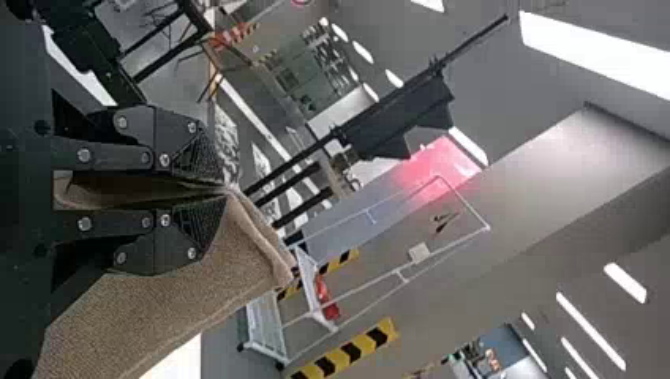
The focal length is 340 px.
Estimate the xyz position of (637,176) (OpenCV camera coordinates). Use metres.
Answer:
(1.645, -0.066, 1.879)

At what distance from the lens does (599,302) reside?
4.251m

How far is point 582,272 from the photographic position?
7.559 ft

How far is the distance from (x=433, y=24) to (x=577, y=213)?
10.327 feet

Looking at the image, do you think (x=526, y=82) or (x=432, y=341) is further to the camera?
(x=526, y=82)

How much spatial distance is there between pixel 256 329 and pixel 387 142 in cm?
143.6

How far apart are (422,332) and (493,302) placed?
1.647 feet

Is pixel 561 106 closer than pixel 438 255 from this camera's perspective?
No

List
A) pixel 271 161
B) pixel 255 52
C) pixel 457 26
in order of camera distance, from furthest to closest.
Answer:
pixel 255 52
pixel 271 161
pixel 457 26

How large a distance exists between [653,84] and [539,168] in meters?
0.691

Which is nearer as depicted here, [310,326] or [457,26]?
[310,326]

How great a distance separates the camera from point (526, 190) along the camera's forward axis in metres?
2.163

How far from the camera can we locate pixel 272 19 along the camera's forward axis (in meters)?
8.114

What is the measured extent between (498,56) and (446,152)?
1212mm

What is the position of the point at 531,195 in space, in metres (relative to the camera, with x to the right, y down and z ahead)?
(1.196, 0.044, 2.130)

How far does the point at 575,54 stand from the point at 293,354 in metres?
2.630

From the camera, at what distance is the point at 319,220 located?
2.877 meters

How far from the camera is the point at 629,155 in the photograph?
197.1 centimetres

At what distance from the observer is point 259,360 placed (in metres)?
2.072

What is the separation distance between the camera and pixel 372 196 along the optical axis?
9.132ft

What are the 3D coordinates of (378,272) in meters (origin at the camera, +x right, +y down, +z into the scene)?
(0.259, 0.573, 2.327)

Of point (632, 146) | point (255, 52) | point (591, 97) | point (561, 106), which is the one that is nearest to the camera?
point (632, 146)

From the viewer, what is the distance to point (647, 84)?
1.790m
